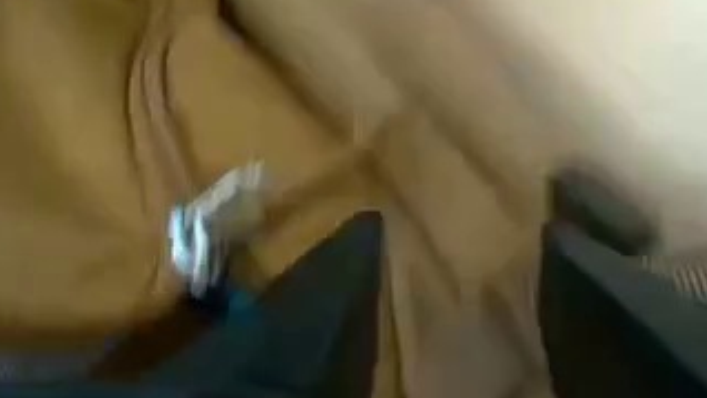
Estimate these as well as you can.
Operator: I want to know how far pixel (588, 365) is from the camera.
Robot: roughly 8.4 centimeters
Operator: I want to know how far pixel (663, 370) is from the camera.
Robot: roughly 6.6 centimeters
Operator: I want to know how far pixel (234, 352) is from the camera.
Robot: roughly 6.6 centimeters
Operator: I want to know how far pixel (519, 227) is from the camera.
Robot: roughly 17.1 centimeters
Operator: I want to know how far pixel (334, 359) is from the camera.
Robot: roughly 6.6 centimeters
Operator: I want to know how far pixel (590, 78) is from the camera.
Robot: roughly 18.3 centimeters
